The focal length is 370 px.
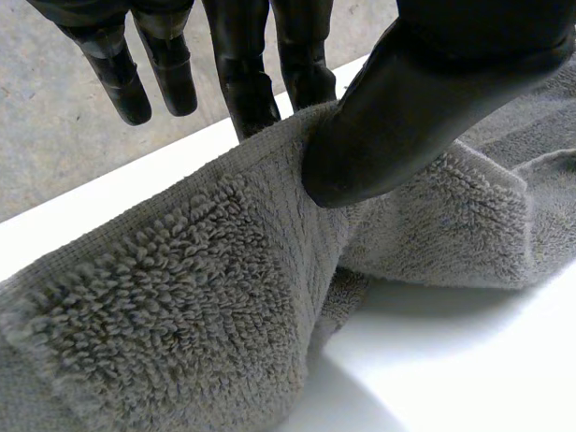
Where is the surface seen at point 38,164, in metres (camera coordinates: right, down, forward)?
(-0.397, -0.083, 0.581)

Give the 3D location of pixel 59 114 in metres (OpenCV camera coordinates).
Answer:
(-0.362, -0.161, 0.578)

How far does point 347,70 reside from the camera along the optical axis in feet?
2.673

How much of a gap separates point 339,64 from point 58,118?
0.590m

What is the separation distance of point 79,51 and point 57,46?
3.0cm

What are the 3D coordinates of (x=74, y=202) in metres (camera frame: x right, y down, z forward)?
(-0.328, -0.021, 0.561)

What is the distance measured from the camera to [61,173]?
60.1 centimetres

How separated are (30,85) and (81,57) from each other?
0.086 metres

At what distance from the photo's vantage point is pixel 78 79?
1.900 ft

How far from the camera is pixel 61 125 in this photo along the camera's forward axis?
1.914ft

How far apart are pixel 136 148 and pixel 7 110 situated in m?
0.188

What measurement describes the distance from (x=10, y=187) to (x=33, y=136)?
86 millimetres

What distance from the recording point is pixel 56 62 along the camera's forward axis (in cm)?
55.7

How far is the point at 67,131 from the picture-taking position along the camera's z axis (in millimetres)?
590

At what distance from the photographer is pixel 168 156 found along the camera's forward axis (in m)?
0.634

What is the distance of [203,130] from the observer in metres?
0.699

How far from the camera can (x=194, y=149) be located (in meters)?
0.634

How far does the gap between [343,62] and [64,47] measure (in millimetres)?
567
